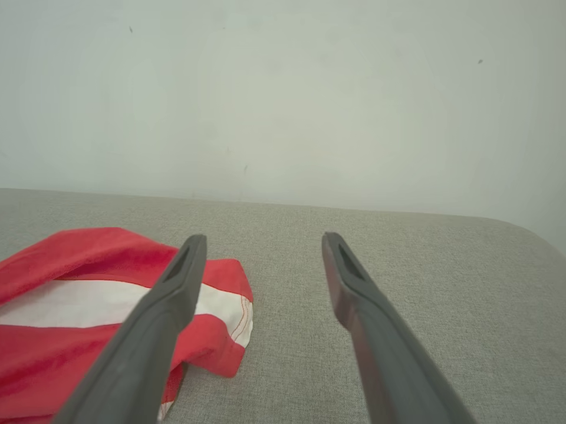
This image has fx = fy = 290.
Is point column 560, row 371 more than 10 cm from where the picture was taken?

yes

What distance separates point column 117, row 30 from the camera? No need to be exact. Tell me briefly.

50 cm or so.

If I'm looking through this camera, how far away is point column 546, row 231? No need to be exact. Tell me briefly.

Close to 57 cm.

Depth to point column 9, row 81, please. No need to be exact. Tell me briefly.

56 cm.

Which has the larger depth value, point column 545, row 305 or point column 46, row 68? Tell me briefly.

That's point column 46, row 68.

What's the depth of point column 489, row 312 in this frame? No need to be exact. Tell me briefly.

Depth: 27 cm.

